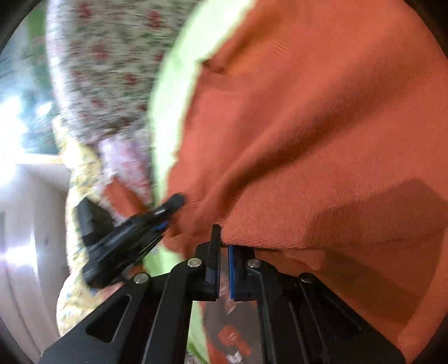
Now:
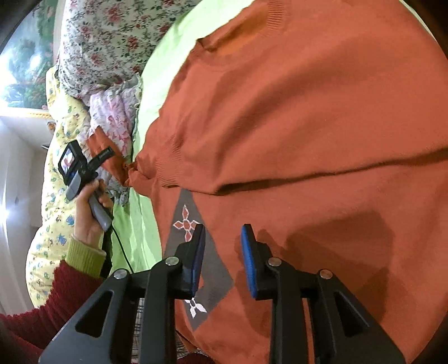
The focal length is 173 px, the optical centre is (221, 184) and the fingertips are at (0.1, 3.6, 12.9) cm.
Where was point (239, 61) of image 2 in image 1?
[262, 79]
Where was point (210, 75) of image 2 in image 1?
[228, 103]
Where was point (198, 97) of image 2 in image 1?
[219, 133]
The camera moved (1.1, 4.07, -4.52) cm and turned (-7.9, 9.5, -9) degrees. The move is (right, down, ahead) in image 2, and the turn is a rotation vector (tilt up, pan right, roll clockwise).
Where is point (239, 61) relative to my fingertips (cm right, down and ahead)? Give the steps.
In image 1: (262, 79)
Lens distortion: too large to triangulate
Depth ≈ 17.4 cm
Right of the camera ≈ 2.3 cm
Down from the camera ≈ -15.4 cm
From the fingertips = (right, down, depth) - fingertips = (2.3, -15.4, 17.4) - (0.1, 3.6, 12.9) = (2.2, -19.0, 4.5) cm
Between the fingers? no
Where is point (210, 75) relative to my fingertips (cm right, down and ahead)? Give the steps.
In image 1: (228, 103)
Lens distortion: too large to triangulate
Depth ≈ 21.2 cm
Right of the camera ≈ -1.5 cm
Down from the camera ≈ -15.7 cm
From the fingertips = (right, down, depth) - fingertips = (-1.5, -15.7, 21.2) - (0.1, 3.6, 12.9) = (-1.6, -19.3, 8.3) cm
Between the fingers? no
